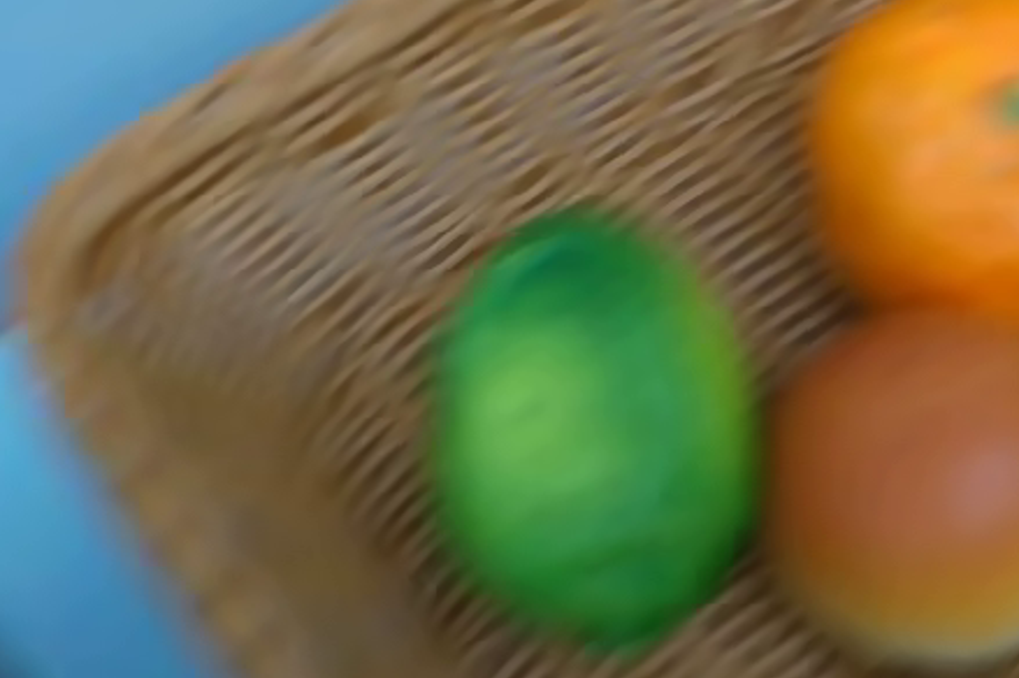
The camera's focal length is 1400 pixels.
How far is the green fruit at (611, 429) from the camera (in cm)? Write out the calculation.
True size ~ 6.0 cm
Edge pixels: (432, 429), (753, 429)
Apparent size = 753 - 432 = 321 px
Depth = focal length * true size / apparent size = 1400 * 6.0 / 321 = 26.2 cm
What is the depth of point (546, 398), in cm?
25.0
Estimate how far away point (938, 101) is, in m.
0.285
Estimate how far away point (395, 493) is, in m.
0.302
